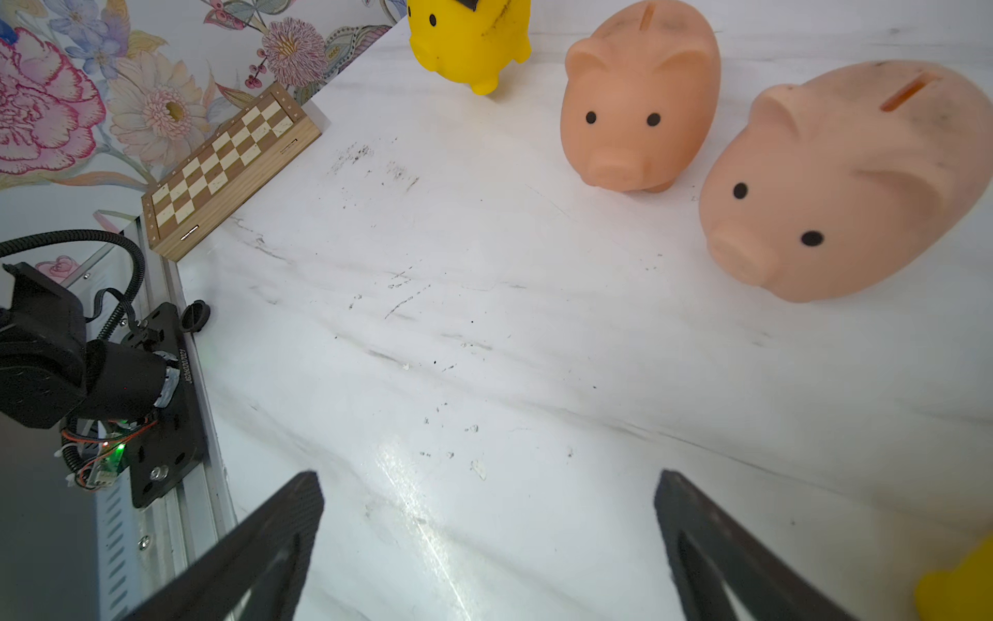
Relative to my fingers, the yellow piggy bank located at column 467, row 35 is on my left.
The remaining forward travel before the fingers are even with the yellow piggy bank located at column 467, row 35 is 28.2cm.
